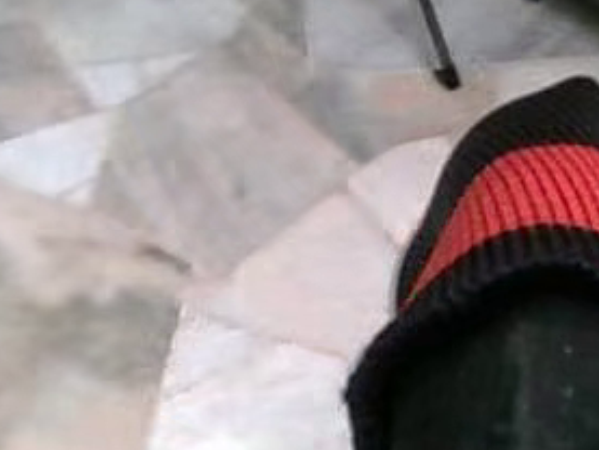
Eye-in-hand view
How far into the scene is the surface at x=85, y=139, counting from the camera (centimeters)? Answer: I'd estimate 114 cm.
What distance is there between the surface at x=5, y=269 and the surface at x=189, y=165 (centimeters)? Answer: I'd say 23 cm.
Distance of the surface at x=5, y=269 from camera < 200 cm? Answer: Yes.
